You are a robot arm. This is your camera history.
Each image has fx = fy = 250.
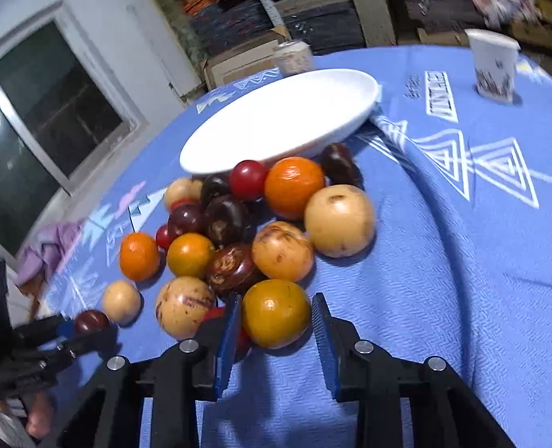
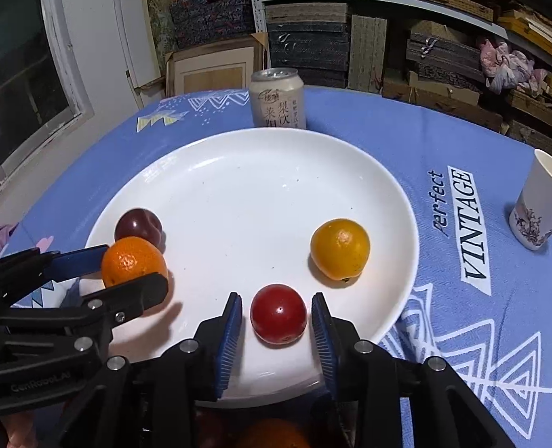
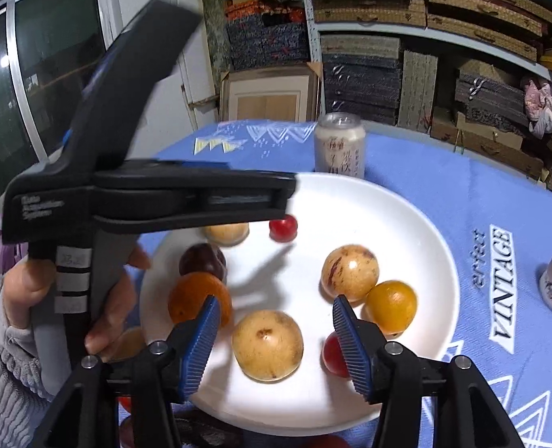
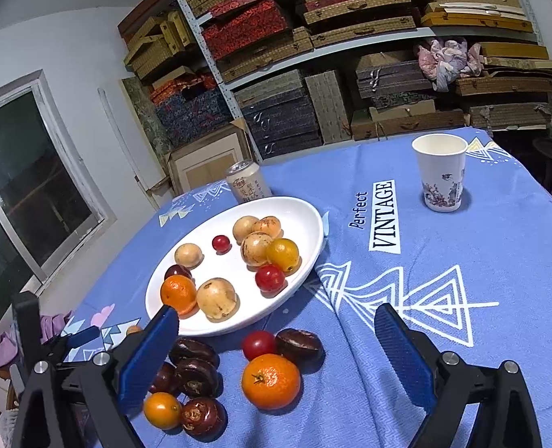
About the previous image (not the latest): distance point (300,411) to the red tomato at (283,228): 15.7 centimeters
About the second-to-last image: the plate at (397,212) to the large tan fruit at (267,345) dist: 17.7 centimeters
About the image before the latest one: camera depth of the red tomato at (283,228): 23.1 centimeters
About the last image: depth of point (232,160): 139.0 centimeters
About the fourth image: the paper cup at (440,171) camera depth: 23.2 centimeters
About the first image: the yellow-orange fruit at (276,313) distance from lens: 11.1 centimeters
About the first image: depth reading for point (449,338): 9.0 centimeters
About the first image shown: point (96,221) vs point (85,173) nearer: Point (96,221)
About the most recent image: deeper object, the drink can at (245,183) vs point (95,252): Point (95,252)
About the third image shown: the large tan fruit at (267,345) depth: 12.7 centimeters
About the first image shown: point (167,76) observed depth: 126.8 centimeters
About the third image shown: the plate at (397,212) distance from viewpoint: 22.4 centimeters
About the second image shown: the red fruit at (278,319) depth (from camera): 11.3 centimeters
